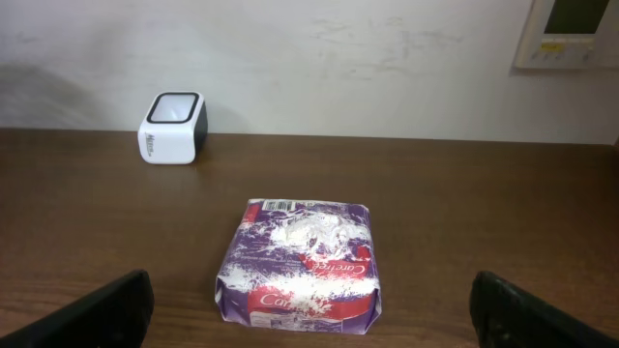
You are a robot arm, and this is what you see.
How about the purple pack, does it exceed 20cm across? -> Nope.
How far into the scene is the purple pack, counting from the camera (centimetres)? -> 24.1cm.
